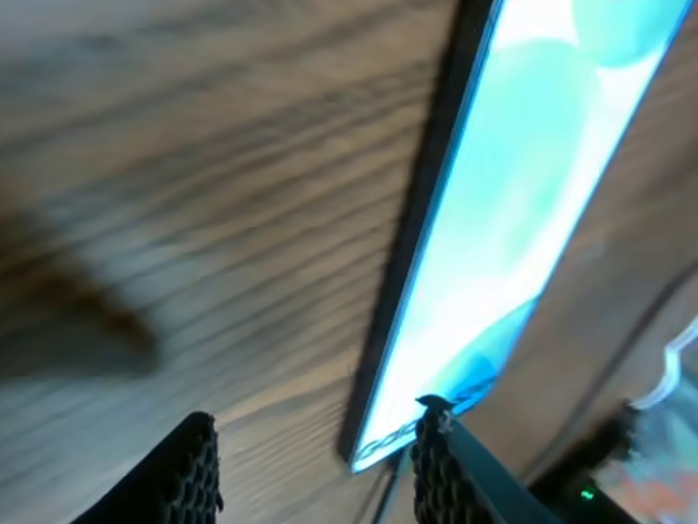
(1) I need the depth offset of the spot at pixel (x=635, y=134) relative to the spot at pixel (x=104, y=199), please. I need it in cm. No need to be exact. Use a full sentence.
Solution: The distance from the camera to the spot at pixel (x=635, y=134) minus the distance to the spot at pixel (x=104, y=199) comes out to 11 cm.
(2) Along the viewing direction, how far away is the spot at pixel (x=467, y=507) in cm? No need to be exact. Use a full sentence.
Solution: In this image, the depth of the spot at pixel (x=467, y=507) is roughly 8 cm.
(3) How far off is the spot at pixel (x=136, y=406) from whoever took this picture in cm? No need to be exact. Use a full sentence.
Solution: The spot at pixel (x=136, y=406) sits 10 cm from the camera.
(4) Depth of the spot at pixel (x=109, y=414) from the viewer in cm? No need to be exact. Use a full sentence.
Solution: The range from the camera to the spot at pixel (x=109, y=414) is 9 cm.
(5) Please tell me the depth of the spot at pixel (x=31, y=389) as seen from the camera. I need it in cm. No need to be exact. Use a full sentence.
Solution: The spot at pixel (x=31, y=389) has a depth from the camera of 8 cm.
